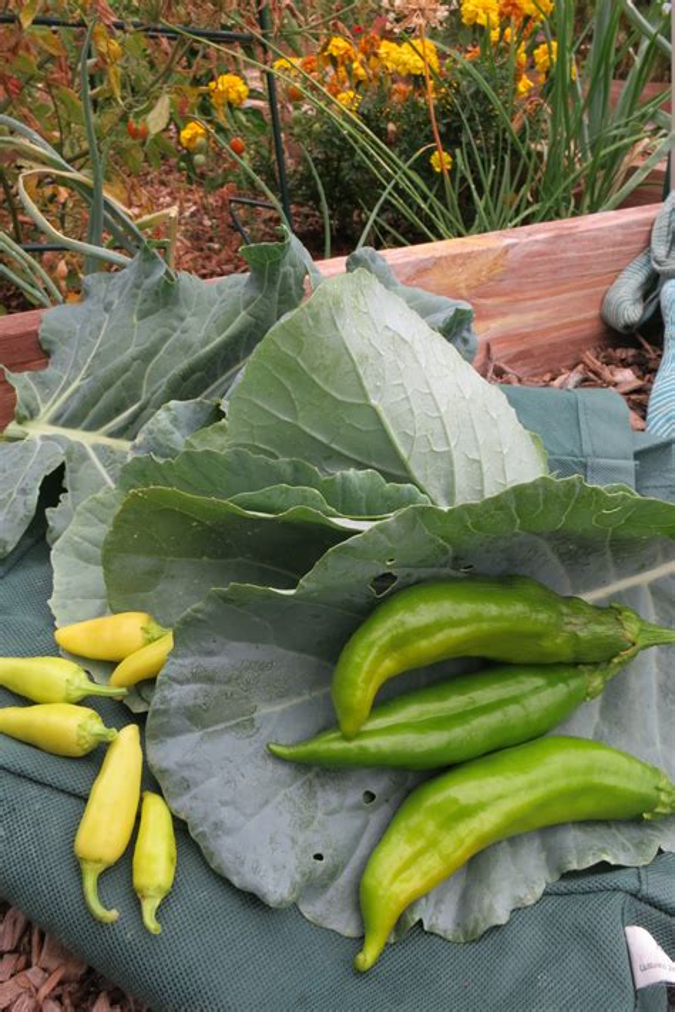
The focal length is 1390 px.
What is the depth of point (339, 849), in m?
0.635
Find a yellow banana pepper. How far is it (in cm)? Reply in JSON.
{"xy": [110, 816], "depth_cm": 61.6}
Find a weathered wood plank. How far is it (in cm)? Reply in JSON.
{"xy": [531, 283], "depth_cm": 107.6}
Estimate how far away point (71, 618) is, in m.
0.702
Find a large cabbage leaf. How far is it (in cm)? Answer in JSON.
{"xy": [379, 397], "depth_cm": 66.3}
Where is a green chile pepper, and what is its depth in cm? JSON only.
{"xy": [459, 718], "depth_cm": 63.9}
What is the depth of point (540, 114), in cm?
124.0
